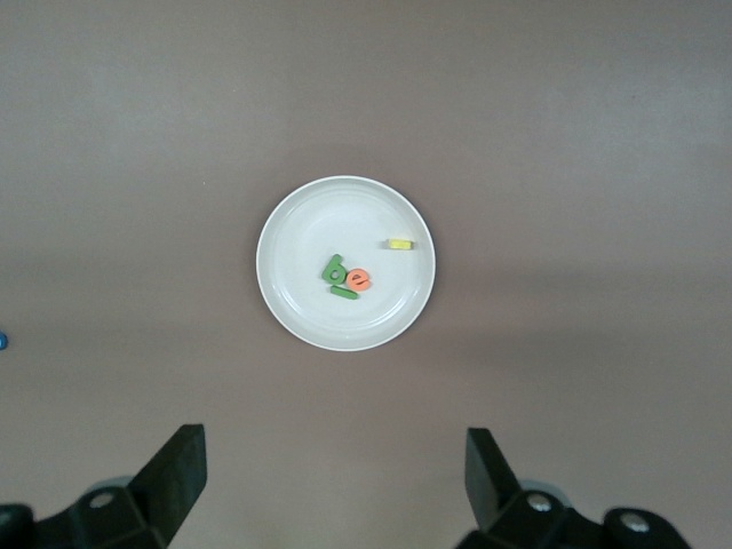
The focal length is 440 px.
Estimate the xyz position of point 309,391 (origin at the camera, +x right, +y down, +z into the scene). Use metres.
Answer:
(-0.074, 0.143, 0.547)

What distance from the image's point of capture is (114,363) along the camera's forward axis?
1.768 ft

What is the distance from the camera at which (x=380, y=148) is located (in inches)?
19.10

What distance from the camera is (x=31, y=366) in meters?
0.540

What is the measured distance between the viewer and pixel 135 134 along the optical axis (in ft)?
1.579

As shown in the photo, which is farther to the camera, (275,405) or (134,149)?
(275,405)

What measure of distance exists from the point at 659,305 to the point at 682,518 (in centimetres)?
29.7

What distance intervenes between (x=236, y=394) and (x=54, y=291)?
246 millimetres

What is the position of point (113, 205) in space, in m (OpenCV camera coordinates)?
(-0.289, -0.081, 0.498)

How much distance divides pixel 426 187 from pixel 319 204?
4.72 inches

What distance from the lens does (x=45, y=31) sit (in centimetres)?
45.9

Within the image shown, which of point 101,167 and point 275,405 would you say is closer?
point 101,167

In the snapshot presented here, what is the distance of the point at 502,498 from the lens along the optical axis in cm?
11.2

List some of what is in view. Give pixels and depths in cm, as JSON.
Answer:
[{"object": "beige plate", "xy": [305, 223], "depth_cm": 49.5}]

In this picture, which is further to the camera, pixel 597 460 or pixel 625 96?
pixel 597 460

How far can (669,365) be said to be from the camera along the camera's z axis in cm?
53.8

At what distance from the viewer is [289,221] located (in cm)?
49.0

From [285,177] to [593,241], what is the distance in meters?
0.358
